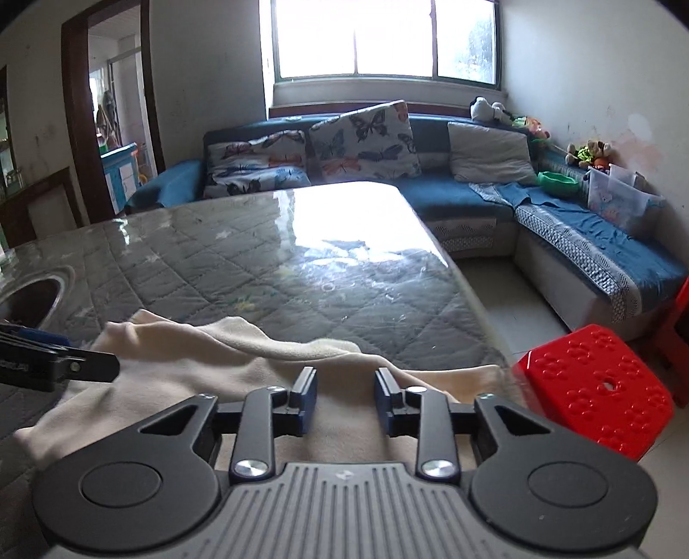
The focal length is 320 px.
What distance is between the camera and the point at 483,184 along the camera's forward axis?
1658 millimetres

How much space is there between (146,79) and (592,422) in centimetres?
263.0

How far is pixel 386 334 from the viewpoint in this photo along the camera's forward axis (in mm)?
229

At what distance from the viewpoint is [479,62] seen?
2.133 m

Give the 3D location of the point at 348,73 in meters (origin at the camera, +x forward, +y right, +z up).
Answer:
(2.213, 0.030, 1.914)

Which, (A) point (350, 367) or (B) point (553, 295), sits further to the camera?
(B) point (553, 295)

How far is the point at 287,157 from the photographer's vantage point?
1706 millimetres

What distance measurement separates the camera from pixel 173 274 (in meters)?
0.316

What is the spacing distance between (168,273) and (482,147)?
6.560ft

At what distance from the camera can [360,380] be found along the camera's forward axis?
0.483ft

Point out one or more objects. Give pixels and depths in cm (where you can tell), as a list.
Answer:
- round dark cooker inset [30, 297]
- quilted grey-green table [259, 267]: 31.7 cm
- cream garment [194, 370]: 17.5 cm
- red stool [594, 387]: 38.1 cm
- blue corner sofa [452, 198]: 145.7 cm

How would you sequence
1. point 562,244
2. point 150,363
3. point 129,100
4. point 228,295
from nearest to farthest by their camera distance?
1. point 150,363
2. point 228,295
3. point 562,244
4. point 129,100

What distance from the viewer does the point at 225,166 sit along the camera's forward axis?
5.373ft

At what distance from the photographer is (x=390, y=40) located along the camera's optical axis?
2.037 meters

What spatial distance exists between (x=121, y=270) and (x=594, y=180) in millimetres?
1955

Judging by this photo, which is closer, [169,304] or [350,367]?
[350,367]

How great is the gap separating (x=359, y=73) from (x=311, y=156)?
3.945ft

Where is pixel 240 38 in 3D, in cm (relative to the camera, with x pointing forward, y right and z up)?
(142.4, -65.9, 164.6)
